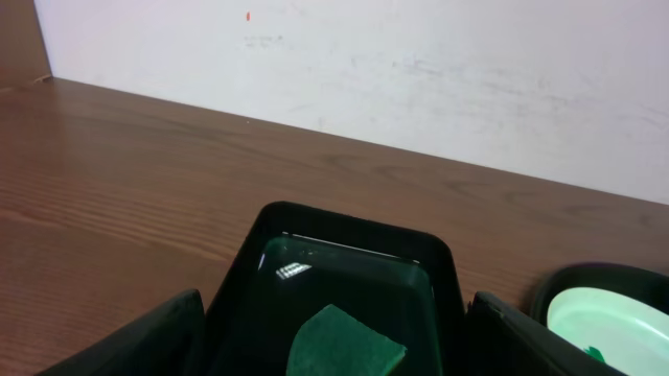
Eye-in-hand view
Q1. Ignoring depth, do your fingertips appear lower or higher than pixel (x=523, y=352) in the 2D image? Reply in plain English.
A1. In the 2D image, the fingertips appear higher than pixel (x=523, y=352).

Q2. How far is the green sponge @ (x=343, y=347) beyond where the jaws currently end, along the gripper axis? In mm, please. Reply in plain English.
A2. Along the gripper's pointing direction, the green sponge @ (x=343, y=347) lies ahead of the fingertips by 94 millimetres.

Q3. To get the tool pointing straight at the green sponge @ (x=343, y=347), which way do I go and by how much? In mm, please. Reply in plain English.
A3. The alignment correction needed for the green sponge @ (x=343, y=347) in the gripper's own frame is 5 millimetres right and 133 millimetres down.

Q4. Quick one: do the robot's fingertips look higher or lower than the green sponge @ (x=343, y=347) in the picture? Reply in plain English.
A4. The robot's fingertips are higher in the picture.

